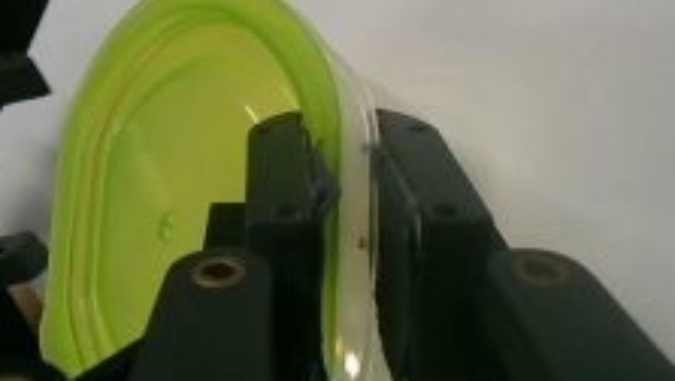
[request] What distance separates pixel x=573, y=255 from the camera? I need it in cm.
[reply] Along the camera's viewing axis, pixel x=573, y=255 is 14.5 cm out.
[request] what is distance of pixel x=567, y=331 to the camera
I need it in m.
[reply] In camera coordinates, pixel x=567, y=331 has a depth of 0.065 m.
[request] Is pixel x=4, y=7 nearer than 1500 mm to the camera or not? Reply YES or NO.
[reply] YES
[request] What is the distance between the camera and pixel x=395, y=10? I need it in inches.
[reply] The distance from the camera to pixel x=395, y=10 is 7.7 in.
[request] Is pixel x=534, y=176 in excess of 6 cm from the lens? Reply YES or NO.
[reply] YES
